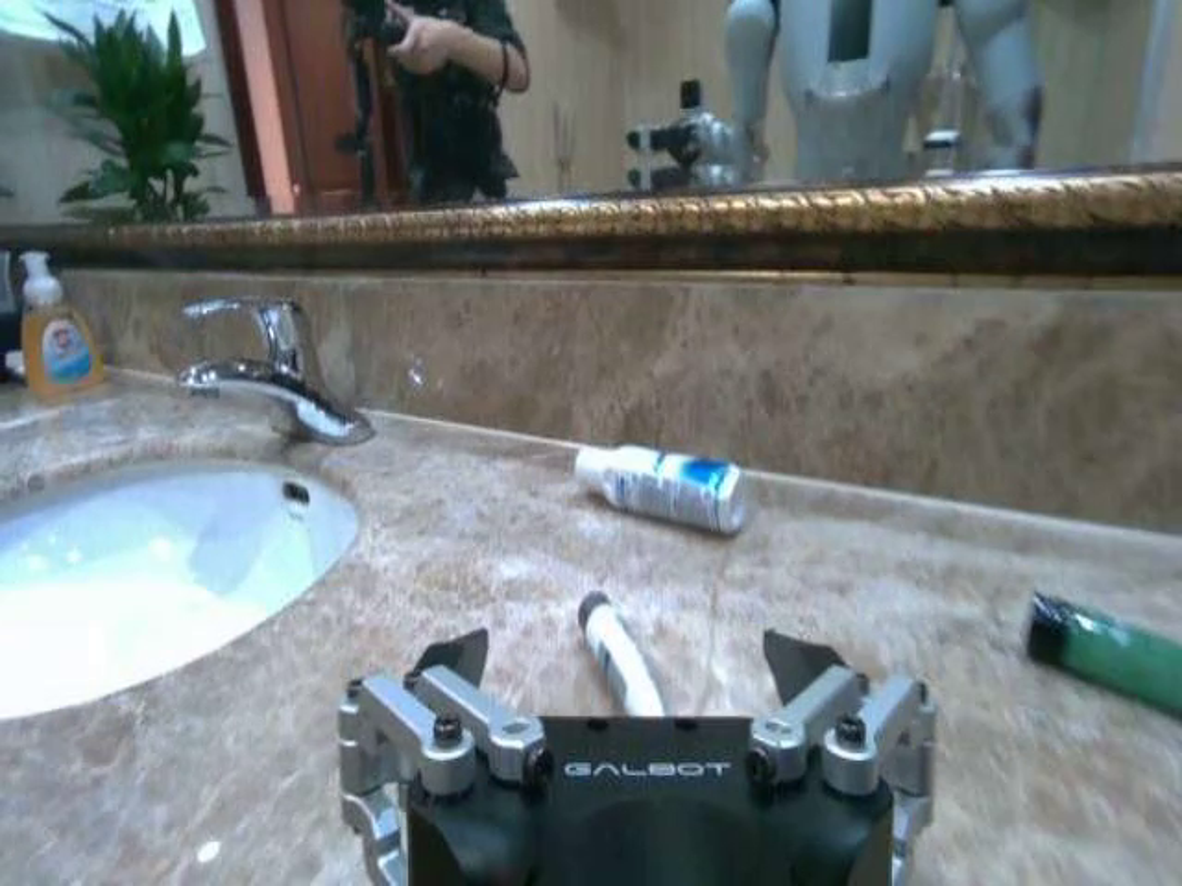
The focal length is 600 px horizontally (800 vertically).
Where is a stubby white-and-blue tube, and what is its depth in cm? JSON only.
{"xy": [663, 488], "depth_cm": 45.2}
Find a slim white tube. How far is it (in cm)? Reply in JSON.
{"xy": [619, 656], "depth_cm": 30.9}
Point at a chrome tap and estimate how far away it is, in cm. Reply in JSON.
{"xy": [272, 366], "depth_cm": 63.5}
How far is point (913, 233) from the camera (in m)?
0.422
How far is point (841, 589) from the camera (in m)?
0.380
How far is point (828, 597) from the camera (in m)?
0.376
